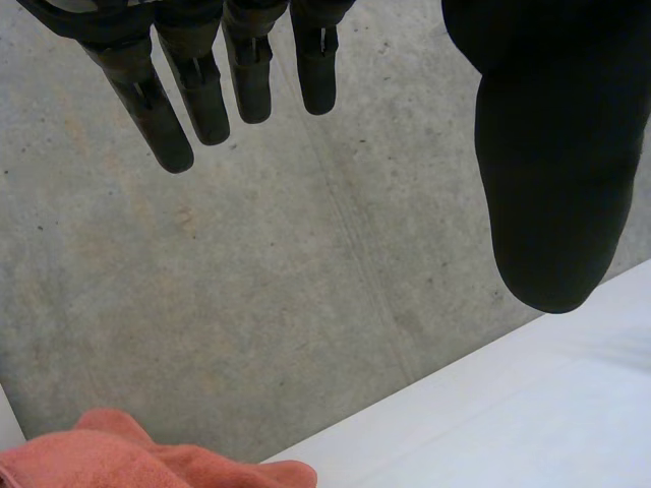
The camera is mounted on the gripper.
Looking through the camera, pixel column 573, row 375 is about 52.3 centimeters away.
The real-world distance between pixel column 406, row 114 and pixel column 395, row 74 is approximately 7.4 centimeters.
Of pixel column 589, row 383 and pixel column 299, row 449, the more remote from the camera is pixel column 299, row 449.
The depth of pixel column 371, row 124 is 70.1 centimeters.
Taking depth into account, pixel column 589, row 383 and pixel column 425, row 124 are 47.9 centimeters apart.
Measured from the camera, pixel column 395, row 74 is 71.3 centimeters away.
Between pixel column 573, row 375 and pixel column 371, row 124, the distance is 49.1 centimeters.
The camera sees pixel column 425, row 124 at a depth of 72.3 centimeters.
